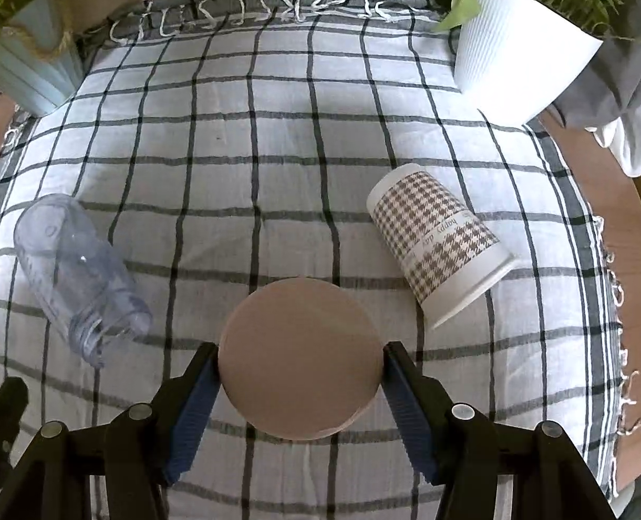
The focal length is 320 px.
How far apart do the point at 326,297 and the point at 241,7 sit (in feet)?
1.328

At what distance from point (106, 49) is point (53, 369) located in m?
0.428

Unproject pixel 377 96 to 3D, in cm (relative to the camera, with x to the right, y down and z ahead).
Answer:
(5.8, -16.2, 28.9)

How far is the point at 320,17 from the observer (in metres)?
0.328

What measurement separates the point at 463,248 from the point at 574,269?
0.584 ft

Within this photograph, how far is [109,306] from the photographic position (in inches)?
6.22

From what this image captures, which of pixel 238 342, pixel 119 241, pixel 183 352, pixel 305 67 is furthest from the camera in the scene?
pixel 305 67

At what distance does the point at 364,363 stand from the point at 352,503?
0.483 feet

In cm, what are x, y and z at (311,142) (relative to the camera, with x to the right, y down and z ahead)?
(-0.7, -10.0, 26.4)

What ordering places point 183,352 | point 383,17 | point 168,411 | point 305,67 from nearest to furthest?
1. point 168,411
2. point 183,352
3. point 305,67
4. point 383,17

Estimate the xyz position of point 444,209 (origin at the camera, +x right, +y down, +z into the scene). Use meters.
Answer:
(0.074, -0.030, 0.182)

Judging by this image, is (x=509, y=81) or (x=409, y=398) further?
(x=509, y=81)

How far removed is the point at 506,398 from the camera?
0.654 ft

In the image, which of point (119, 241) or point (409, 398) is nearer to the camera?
point (409, 398)

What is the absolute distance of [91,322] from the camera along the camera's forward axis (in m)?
0.147

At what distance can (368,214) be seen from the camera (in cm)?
24.3

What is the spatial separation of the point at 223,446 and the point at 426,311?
157 mm

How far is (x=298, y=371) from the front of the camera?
3.90 inches

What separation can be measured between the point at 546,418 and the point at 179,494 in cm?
28.7

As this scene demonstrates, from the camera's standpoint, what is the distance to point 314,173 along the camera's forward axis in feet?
0.829

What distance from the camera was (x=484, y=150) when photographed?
0.275 m

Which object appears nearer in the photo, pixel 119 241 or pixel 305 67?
pixel 119 241

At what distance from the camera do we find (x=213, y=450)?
0.588 feet
